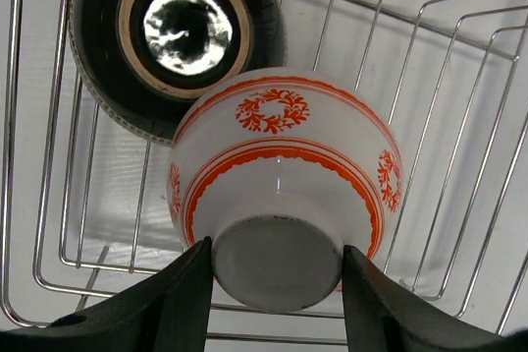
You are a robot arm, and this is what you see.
the orange patterned bowl width estimate ... 3.1in
depth at the dish rack ... 11.2in
measured distance the dish rack at pixel x=433, y=44 to the orange patterned bowl at pixel x=285, y=167 ... 8.6in
